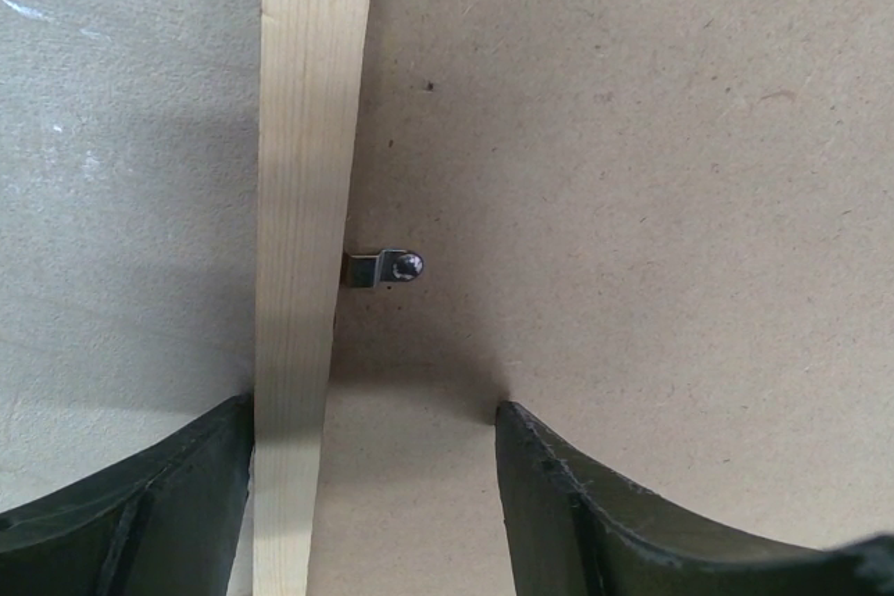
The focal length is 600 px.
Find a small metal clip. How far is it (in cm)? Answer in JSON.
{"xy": [392, 266], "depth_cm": 13.0}
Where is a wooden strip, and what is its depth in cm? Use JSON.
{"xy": [314, 2], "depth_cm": 9.5}
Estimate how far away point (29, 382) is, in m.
0.13
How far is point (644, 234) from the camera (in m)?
0.14
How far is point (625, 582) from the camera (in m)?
0.07
